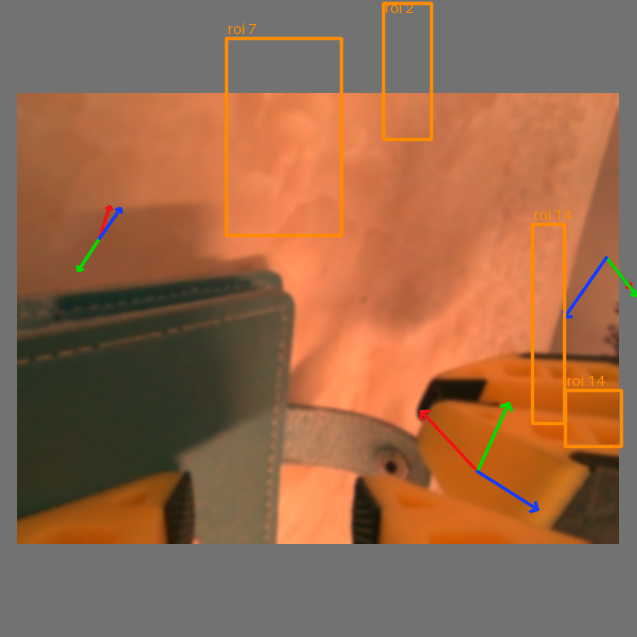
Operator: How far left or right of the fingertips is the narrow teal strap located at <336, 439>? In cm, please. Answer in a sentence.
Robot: The side-to-side move that centers the gripper on the narrow teal strap located at <336, 439> is 1.8cm right.
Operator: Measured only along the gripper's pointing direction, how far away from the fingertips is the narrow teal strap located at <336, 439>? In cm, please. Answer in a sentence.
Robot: Only counting the approach direction, the narrow teal strap located at <336, 439> is forward of the fingertip plane by 4.5cm.
